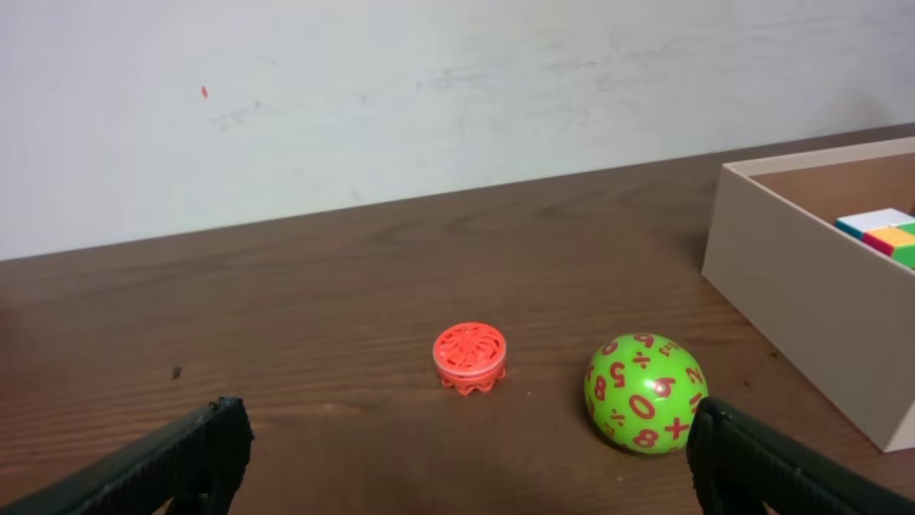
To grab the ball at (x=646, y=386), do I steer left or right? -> right
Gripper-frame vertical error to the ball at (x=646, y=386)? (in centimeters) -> 9.0 cm down
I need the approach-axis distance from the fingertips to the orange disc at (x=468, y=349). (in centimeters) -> 19.0 cm
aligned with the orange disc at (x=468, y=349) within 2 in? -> nope
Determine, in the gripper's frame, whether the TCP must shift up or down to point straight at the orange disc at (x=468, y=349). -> down
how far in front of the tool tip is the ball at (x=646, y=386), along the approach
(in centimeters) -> 11.2 cm
